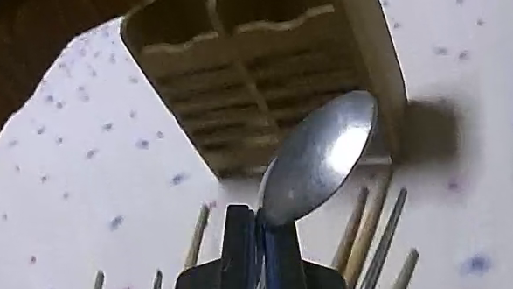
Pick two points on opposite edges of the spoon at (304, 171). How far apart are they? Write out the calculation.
Actual span ≈ 3.9 cm
Endpoints: (263, 224), (367, 93)
Span in the image = √((367 - 263)² + (224 - 93)²) = 167 px
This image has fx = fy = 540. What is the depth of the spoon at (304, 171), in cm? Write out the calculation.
Depth = focal length × actual span / span in the image = 540 × 3.9 / 167 = 12.6 cm
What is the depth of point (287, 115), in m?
0.331
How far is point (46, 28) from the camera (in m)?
1.552
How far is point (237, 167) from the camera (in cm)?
38.1
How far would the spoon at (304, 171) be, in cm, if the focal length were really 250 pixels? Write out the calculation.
Depth = focal length × actual span / span in the image = 250 × 3.9 / 167 = 5.8 cm
